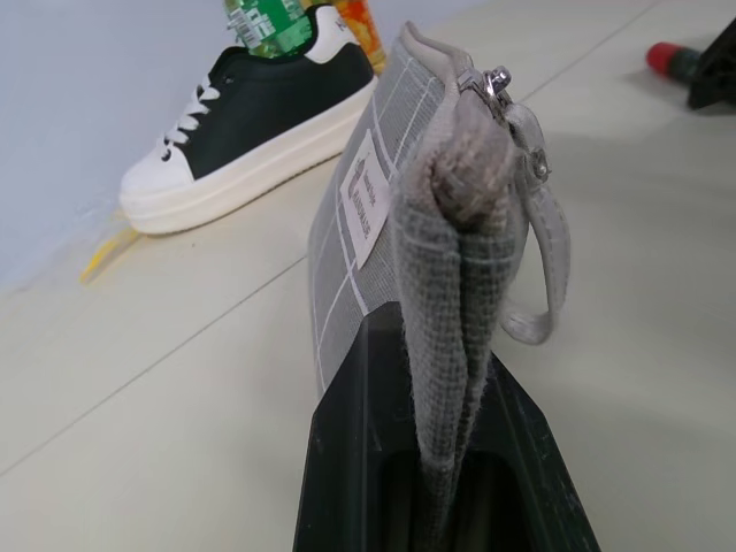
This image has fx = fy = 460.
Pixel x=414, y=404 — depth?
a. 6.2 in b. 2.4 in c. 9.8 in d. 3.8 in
b
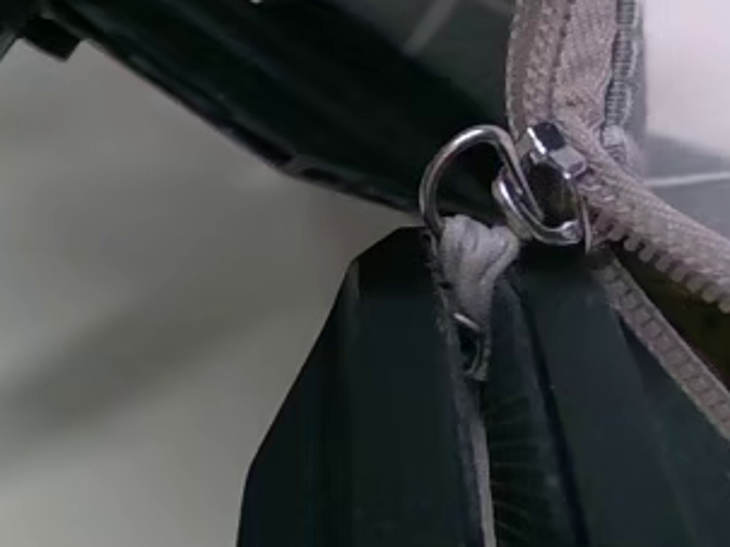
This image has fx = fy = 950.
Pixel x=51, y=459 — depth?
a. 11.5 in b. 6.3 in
b
